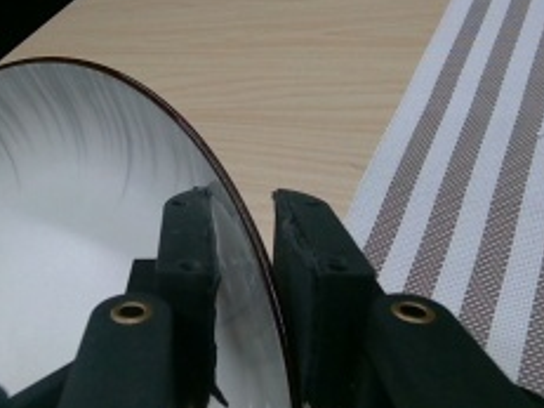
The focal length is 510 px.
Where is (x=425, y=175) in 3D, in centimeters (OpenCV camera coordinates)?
(7.4, -1.4, 26.5)

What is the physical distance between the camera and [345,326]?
3.05 inches

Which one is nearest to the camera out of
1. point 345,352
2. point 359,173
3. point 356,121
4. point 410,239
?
point 345,352

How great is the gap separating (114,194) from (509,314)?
6.04 inches

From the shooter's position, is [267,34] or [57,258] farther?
[267,34]

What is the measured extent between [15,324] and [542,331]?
0.184 metres

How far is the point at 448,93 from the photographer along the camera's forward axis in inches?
11.97

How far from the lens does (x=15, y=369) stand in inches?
6.04

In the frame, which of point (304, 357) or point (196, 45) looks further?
point (196, 45)

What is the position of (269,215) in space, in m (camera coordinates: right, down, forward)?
(-0.002, 0.006, 0.270)

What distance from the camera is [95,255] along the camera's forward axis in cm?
15.1

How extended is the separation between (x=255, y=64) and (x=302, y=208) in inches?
11.92

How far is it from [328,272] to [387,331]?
1.2 cm

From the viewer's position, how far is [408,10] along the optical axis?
37.8cm

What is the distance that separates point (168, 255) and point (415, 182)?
8.06 inches

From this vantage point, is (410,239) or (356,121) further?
(356,121)

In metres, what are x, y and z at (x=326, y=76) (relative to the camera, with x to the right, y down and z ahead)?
(0.035, -0.084, 0.347)

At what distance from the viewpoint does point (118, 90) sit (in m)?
0.127

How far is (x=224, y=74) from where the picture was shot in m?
0.384

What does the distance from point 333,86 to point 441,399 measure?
0.298 meters

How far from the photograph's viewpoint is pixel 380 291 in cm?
7.8

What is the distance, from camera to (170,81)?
15.69 inches

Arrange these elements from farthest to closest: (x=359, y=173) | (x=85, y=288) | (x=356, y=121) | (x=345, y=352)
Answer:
1. (x=356, y=121)
2. (x=359, y=173)
3. (x=85, y=288)
4. (x=345, y=352)
